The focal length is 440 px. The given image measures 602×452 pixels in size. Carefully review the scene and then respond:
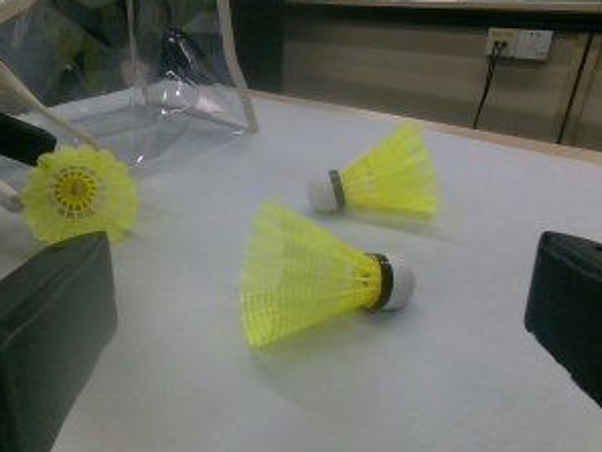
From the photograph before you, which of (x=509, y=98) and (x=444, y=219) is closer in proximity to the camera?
(x=444, y=219)

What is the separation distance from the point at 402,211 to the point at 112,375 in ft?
0.69

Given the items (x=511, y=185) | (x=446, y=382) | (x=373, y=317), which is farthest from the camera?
(x=511, y=185)

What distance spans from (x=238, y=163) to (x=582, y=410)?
0.983 ft

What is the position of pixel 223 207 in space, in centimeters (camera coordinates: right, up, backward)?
(-5.6, 1.3, -31.5)

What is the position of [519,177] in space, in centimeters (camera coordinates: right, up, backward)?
(17.5, 3.9, -36.0)

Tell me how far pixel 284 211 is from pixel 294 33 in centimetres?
178.4

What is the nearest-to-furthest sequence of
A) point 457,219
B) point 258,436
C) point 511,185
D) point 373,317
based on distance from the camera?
point 258,436 → point 373,317 → point 457,219 → point 511,185

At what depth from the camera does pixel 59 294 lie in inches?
2.59

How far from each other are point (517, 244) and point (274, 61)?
124.2 cm

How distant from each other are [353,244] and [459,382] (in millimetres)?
110

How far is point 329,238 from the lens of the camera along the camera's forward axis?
0.20 m

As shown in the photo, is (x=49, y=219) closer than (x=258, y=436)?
No

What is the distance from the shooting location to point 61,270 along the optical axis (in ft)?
0.23

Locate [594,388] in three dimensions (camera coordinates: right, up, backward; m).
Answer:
(0.049, -0.027, -0.076)

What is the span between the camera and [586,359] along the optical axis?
7.7 centimetres

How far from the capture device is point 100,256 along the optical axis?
0.08 meters

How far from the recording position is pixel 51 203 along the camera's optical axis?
253 millimetres

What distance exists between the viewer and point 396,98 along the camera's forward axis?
5.457 feet

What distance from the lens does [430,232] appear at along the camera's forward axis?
285mm

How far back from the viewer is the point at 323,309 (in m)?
0.19

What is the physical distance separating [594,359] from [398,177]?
213 mm

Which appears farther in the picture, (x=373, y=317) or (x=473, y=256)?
(x=473, y=256)
